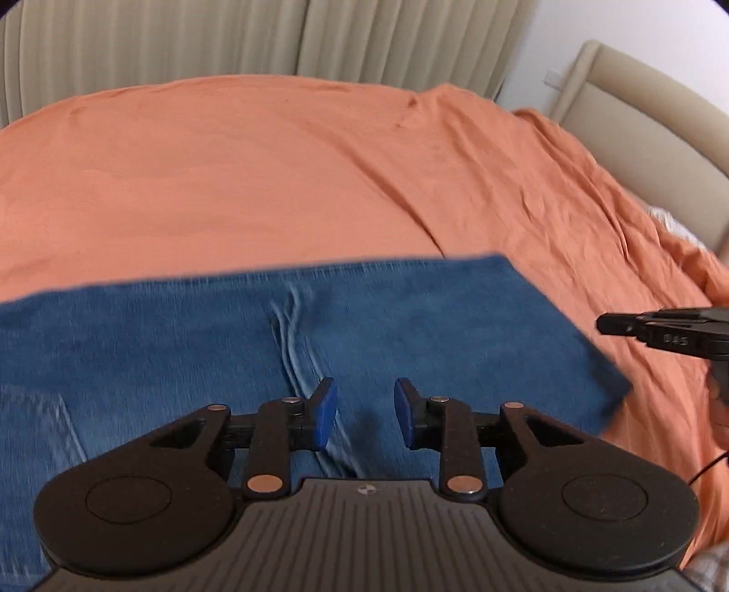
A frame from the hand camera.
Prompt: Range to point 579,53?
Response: 1012 mm

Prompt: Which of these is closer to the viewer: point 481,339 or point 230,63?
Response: point 481,339

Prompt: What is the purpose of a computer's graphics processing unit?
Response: A graphics processing unit performs many calculations in parallel, chiefly to render images and video.

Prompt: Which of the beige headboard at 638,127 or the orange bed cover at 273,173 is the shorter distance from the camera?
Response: the orange bed cover

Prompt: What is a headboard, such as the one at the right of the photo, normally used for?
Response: A headboard is normally used to finish the head of a bed and to give people something to lean against.

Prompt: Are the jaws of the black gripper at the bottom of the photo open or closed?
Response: The jaws of the black gripper are open.

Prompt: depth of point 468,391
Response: 238 mm

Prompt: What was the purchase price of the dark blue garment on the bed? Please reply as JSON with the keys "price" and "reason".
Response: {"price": null, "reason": "The purchase price cannot be determined from the photo."}

